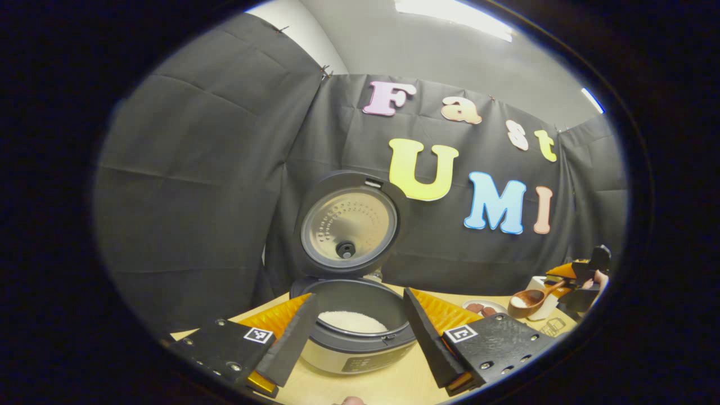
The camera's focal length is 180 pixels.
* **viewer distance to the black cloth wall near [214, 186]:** 53.2 cm
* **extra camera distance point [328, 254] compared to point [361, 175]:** 6.6 cm
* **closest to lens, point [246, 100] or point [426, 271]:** Point [246, 100]
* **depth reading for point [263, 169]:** 78.0 cm
